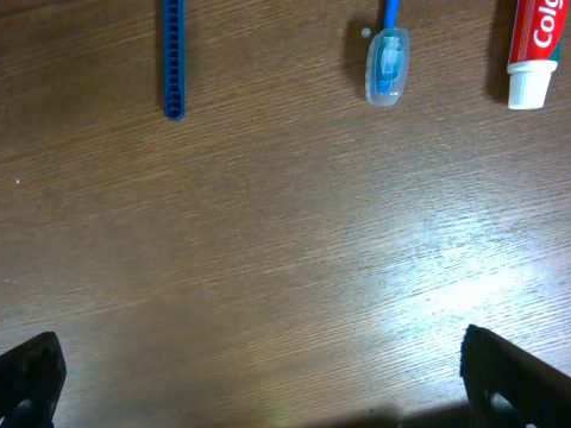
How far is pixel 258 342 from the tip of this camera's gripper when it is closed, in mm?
170

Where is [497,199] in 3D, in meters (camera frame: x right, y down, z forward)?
(0.130, -0.009, 0.251)

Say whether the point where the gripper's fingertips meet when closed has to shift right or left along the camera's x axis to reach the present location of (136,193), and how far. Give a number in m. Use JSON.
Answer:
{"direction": "left", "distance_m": 0.081}

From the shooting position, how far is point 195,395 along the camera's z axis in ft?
0.853

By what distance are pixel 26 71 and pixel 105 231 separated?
0.335 ft

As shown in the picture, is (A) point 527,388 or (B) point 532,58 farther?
(B) point 532,58

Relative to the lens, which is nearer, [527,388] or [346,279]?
[527,388]

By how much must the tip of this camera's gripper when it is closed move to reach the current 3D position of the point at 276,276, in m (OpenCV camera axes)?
(0.003, 0.005, 0.153)

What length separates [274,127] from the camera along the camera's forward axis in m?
0.227

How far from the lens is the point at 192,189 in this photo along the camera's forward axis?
0.755 feet

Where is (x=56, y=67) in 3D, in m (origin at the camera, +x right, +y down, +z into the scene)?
(-0.131, -0.084, 0.207)

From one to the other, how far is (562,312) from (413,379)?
107mm

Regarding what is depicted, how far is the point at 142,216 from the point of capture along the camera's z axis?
23.0cm

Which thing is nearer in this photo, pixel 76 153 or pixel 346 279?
pixel 76 153

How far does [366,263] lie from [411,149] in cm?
7.5

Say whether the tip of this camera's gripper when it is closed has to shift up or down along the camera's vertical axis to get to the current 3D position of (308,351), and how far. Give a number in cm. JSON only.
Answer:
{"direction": "down", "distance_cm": 5.8}

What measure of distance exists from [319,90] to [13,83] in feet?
0.580

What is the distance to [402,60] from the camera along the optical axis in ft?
0.672

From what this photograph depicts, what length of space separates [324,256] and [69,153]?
0.167m

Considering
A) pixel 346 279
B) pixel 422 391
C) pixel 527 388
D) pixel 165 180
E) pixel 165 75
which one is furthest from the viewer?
pixel 422 391

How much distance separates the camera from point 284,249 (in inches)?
9.61

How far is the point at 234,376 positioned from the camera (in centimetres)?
26.0

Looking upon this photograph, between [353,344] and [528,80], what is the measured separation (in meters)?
0.186

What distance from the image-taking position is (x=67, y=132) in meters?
0.215

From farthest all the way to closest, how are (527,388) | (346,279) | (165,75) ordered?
1. (346,279)
2. (165,75)
3. (527,388)

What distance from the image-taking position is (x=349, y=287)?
0.254 m

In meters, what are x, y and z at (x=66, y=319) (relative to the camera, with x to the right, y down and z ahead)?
(-0.144, 0.069, 0.239)
